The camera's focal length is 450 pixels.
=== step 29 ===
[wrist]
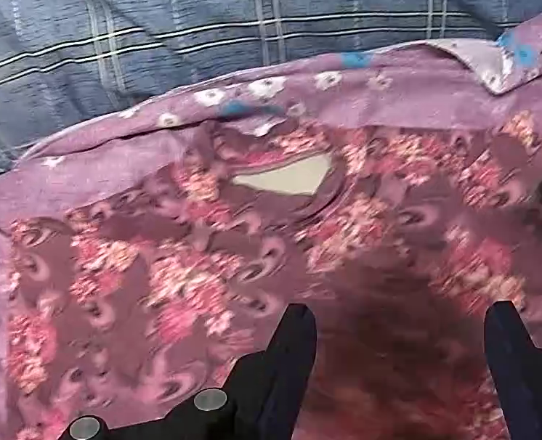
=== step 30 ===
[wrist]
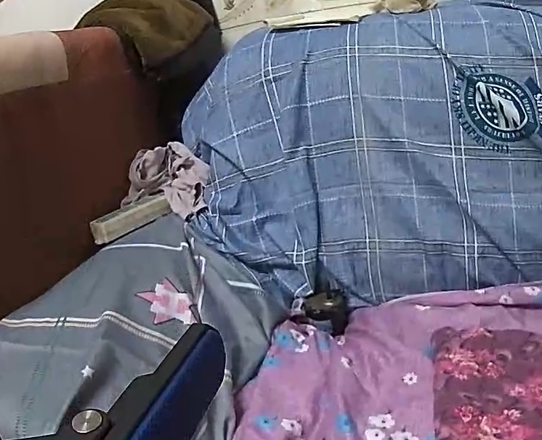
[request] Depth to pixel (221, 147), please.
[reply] 69.7 centimetres.
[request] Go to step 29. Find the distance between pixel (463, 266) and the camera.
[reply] That's 26.8 centimetres.
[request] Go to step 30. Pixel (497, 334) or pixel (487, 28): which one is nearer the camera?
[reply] Pixel (497, 334) sits closer.
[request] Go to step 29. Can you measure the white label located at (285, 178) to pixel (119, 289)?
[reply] Roughly 14.2 centimetres in a straight line.
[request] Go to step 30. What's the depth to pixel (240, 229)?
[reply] 67.7 centimetres, roughly.
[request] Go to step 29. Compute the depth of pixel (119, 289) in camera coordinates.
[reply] Approximately 30.6 centimetres.
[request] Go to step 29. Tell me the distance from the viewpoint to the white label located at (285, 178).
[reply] The white label located at (285, 178) sits about 32.6 centimetres away.
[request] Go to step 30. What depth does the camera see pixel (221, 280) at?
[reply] Around 64.1 centimetres.
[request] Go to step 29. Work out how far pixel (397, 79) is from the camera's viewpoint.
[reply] 33.2 centimetres, roughly.
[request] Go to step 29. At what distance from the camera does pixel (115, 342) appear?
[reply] I'd estimate 28.3 centimetres.
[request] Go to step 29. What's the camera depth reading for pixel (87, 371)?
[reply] The camera is 27.5 centimetres from pixel (87, 371).
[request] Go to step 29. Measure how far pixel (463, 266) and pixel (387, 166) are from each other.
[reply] I'd say 9.1 centimetres.
